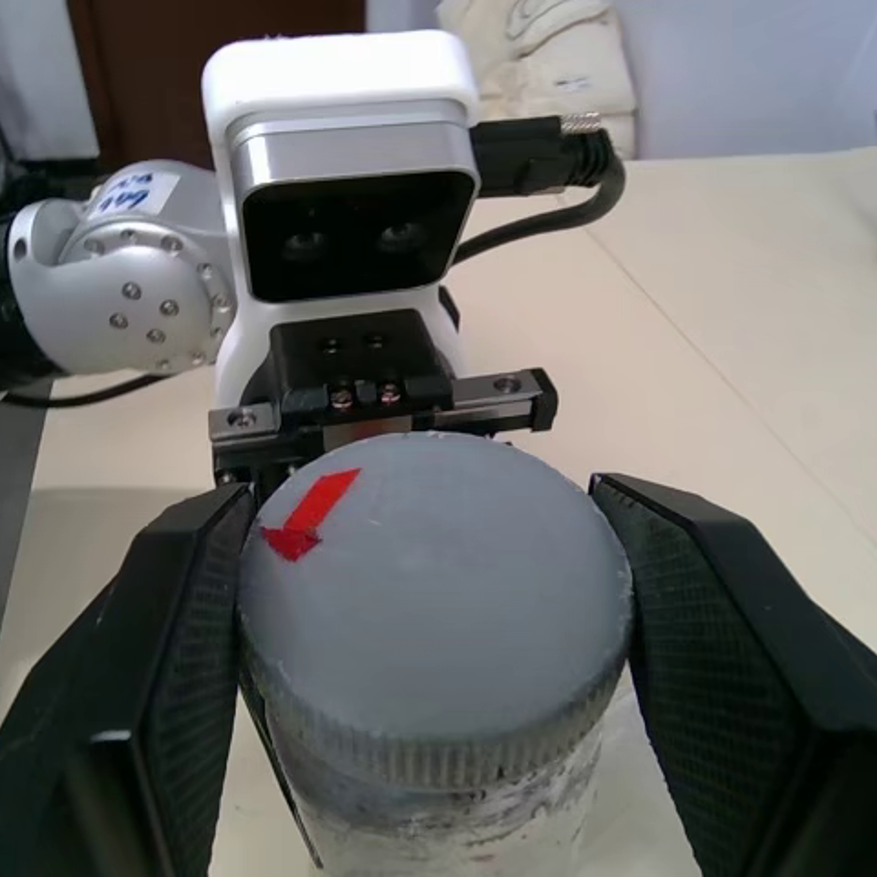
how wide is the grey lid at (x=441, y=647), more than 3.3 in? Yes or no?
No.
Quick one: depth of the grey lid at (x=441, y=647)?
7.7 cm.
